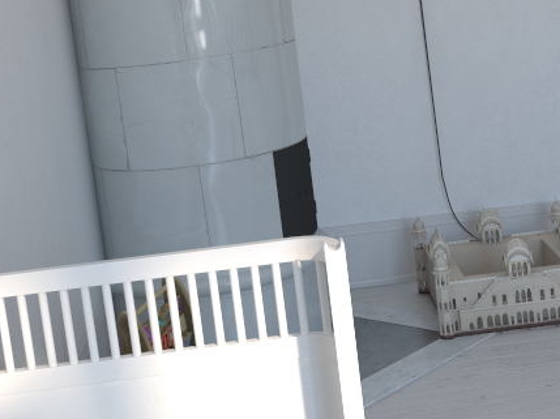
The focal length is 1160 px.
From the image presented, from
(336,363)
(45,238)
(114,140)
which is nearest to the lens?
(336,363)

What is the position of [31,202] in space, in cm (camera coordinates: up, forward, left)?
(2, 281, 60)

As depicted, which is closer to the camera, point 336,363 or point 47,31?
point 336,363

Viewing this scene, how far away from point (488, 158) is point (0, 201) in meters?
2.15

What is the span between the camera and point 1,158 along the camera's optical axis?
2.56 metres

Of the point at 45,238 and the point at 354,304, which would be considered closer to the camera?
the point at 45,238

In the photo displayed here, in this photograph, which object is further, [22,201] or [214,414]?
[22,201]

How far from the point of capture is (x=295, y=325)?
3650 mm

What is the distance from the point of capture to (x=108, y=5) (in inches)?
134

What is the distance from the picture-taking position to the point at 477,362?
3.37m

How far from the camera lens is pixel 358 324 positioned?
12.5 feet

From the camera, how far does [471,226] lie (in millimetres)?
4197

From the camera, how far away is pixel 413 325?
3.73 meters

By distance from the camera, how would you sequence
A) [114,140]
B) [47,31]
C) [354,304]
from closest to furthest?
1. [47,31]
2. [114,140]
3. [354,304]

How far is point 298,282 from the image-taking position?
170 centimetres

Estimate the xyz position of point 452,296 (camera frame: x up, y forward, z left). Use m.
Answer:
(-0.27, 3.57, -0.53)

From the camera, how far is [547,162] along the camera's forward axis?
13.7ft

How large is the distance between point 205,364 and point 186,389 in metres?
0.05

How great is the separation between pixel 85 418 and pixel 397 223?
101 inches

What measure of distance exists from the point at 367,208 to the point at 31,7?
5.23ft

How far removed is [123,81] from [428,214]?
1323mm

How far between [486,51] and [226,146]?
1.15 m

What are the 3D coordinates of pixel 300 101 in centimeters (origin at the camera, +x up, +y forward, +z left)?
(35, 371, -7)
